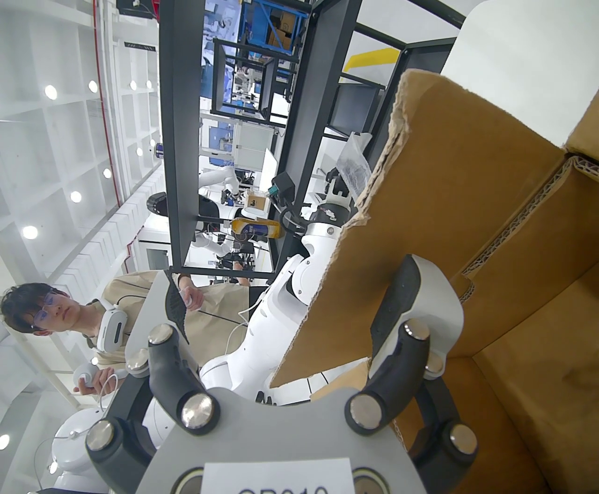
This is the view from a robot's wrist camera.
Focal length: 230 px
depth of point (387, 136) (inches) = 34
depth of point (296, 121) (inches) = 28
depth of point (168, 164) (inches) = 20
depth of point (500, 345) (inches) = 9
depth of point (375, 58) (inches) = 57
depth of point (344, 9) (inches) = 16
